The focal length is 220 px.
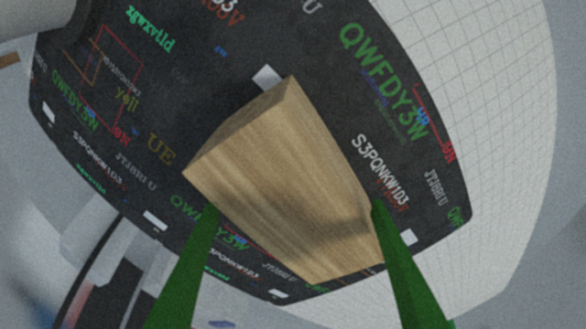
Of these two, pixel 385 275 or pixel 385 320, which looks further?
pixel 385 320

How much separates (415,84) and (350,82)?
4.8 cm

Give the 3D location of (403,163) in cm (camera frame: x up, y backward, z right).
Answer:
(0.1, -16.2, 9.0)

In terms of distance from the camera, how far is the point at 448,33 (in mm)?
105

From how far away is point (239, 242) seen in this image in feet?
0.739

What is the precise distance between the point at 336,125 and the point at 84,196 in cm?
234.4

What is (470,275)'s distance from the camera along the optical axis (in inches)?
11.66

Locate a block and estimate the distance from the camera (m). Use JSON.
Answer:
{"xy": [288, 185], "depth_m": 0.096}

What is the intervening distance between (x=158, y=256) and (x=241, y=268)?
1538 mm

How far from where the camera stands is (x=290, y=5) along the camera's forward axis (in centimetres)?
10.6

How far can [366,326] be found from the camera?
425 mm

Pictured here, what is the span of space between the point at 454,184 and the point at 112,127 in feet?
1.101

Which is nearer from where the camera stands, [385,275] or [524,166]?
[524,166]

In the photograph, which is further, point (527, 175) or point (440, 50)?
point (527, 175)

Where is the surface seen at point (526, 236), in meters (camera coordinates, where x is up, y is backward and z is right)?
(-0.148, -0.240, 0.480)

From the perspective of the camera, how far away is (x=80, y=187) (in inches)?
51.15

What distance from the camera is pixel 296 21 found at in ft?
0.367

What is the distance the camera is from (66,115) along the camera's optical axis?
0.144 meters
